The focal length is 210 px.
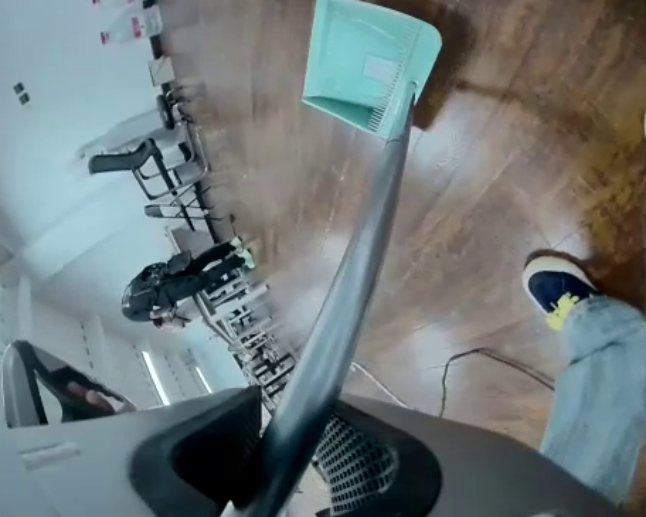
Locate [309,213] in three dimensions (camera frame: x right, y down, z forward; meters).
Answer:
(-0.054, -0.192, 0.913)

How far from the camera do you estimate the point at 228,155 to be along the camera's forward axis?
50.30 inches

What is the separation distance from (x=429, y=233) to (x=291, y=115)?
0.575m

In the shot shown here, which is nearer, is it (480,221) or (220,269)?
(480,221)

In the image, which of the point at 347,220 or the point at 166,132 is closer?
the point at 347,220

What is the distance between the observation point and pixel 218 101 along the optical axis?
990mm

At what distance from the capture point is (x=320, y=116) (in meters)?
0.595

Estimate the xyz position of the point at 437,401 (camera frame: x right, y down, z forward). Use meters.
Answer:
(0.504, 0.579, 0.756)

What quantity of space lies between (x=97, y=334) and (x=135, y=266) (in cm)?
137.2

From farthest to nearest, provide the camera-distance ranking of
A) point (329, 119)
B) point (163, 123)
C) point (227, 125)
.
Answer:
point (163, 123)
point (227, 125)
point (329, 119)

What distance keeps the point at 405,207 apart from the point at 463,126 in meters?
0.232

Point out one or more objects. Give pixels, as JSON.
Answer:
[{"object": "long grey pole", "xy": [339, 300]}, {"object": "mint-green pan", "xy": [371, 64]}]

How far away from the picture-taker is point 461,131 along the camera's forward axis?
1.171 ft

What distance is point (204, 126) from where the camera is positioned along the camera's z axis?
136.3cm

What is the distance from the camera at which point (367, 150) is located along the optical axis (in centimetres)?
54.8

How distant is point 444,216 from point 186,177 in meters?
2.410

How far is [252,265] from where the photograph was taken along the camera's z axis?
7.327 feet

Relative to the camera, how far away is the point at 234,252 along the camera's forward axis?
2.109 m
